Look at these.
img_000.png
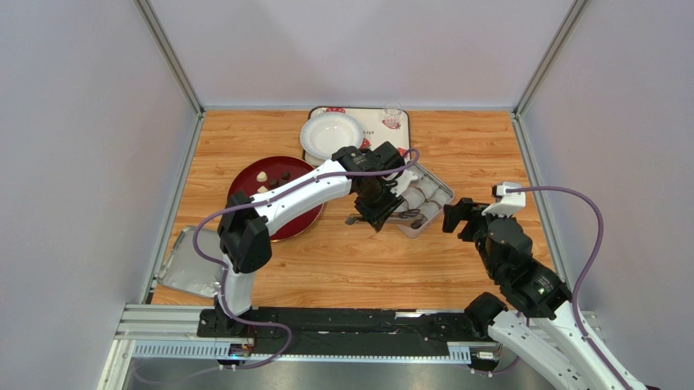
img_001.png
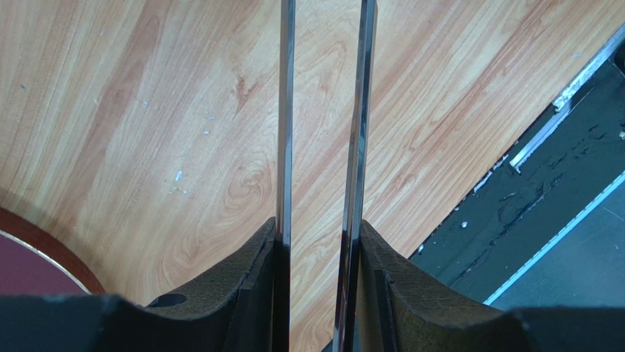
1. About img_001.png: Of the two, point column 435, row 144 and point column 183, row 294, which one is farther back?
Point column 435, row 144 is the farther one.
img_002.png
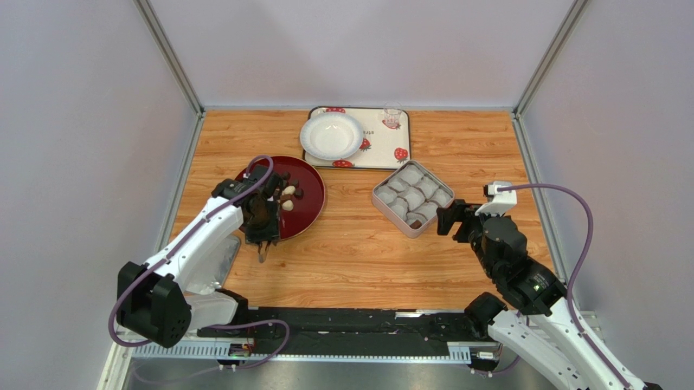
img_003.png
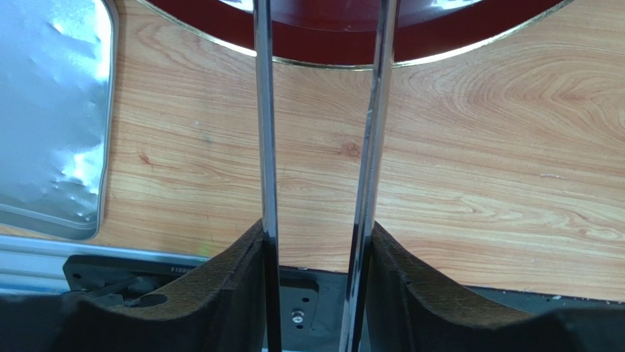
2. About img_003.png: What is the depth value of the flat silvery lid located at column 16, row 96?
Estimated at 0.220m.
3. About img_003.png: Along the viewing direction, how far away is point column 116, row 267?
Depth: 0.298m.
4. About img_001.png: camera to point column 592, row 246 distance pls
Estimated at 0.383m.
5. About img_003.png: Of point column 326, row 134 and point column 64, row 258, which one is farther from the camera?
Point column 64, row 258 is the farther one.
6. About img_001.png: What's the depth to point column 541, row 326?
0.032m or so.
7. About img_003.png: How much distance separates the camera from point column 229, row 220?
0.279m from the camera.
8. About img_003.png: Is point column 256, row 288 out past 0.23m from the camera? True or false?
false
